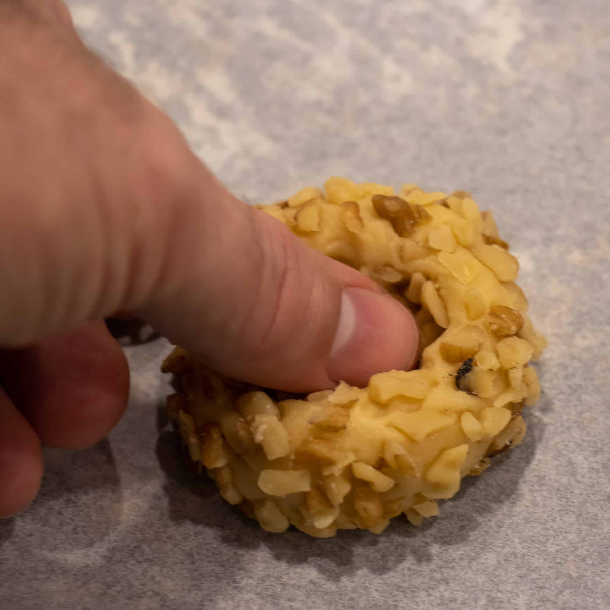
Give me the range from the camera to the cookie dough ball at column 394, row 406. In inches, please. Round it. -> 7
